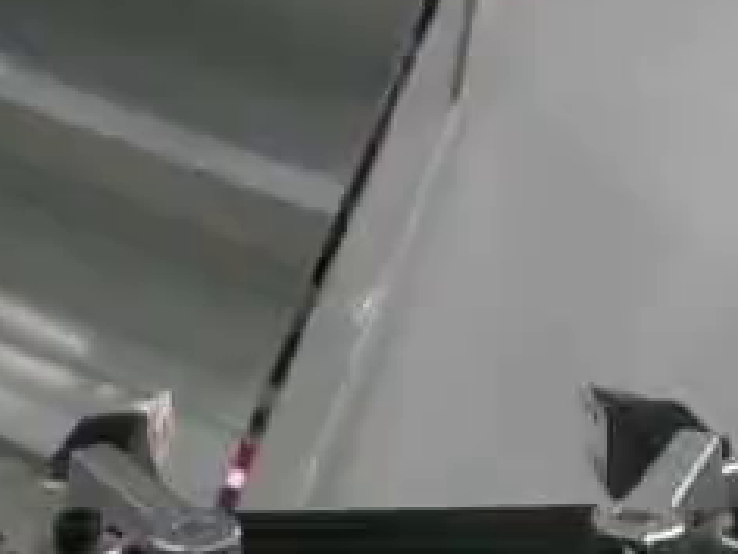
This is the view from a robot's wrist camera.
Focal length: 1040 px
For this photo, is the spot at pixel (442, 255) or the spot at pixel (370, 170) closer to the camera? Use a full sentence. Answer: Measured from the camera, the closer of the spot at pixel (442, 255) and the spot at pixel (370, 170) is the spot at pixel (370, 170).
Estimate the distance from the camera to the spot at pixel (658, 267). [m] Round it. Use a full sentence. Answer: The estimated depth of the spot at pixel (658, 267) from the camera is 1.6 m.
What's the camera depth reading for the spot at pixel (664, 167)? [m] Round it. Use a full sentence. Answer: The depth of the spot at pixel (664, 167) is 1.7 m.
